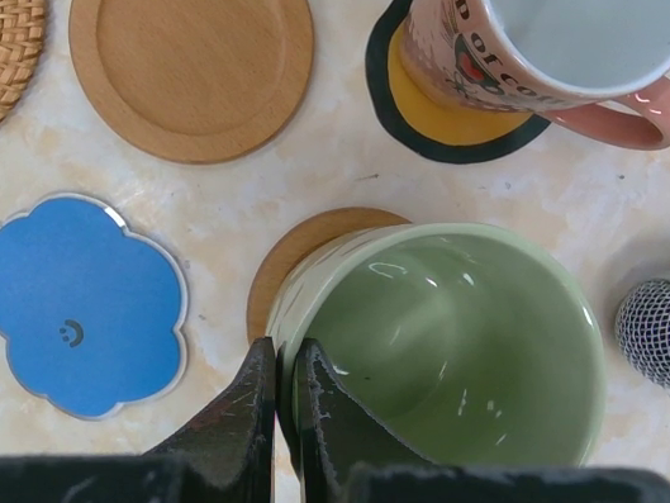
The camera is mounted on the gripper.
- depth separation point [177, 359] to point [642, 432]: 2.0 inches.
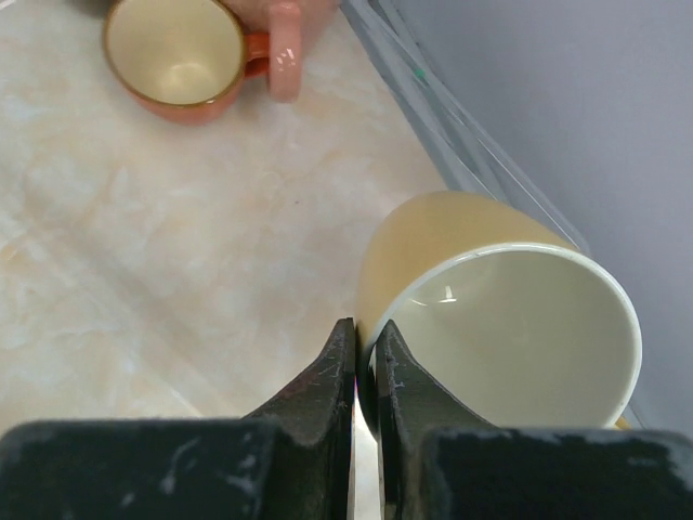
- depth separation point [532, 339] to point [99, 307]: 4.0 inches.
